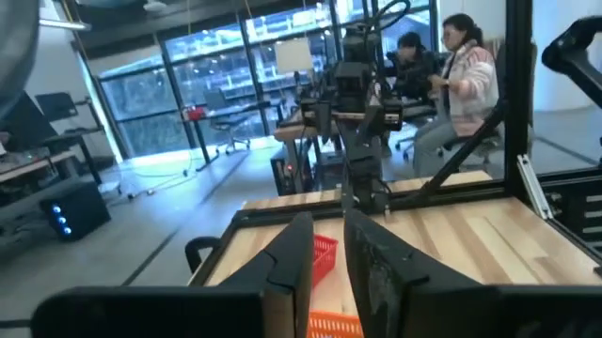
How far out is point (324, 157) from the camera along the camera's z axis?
133.36 inches

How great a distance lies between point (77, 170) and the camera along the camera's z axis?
3.789 metres

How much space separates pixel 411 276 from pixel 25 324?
9.754ft

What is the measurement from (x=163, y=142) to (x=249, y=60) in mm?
2098

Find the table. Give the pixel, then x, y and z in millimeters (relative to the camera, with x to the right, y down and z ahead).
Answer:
(461,238), at (330, 140, 632)

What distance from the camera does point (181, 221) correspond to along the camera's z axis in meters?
3.167

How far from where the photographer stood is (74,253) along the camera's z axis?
295.8cm

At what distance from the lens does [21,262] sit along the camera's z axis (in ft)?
9.827

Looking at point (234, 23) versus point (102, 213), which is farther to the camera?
point (234, 23)

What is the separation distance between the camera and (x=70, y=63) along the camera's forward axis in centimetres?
453.2

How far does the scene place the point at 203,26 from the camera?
15.104 feet

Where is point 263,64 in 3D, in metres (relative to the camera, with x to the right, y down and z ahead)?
(-0.608, -1.672, 4.709)

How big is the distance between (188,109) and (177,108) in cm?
36.1

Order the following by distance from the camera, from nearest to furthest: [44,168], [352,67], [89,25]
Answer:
[352,67], [44,168], [89,25]

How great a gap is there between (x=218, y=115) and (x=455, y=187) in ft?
14.931

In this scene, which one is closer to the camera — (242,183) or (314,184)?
(314,184)

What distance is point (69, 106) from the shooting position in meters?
3.946

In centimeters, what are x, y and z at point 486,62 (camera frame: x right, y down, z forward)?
(122.9, -73.5, 201.8)
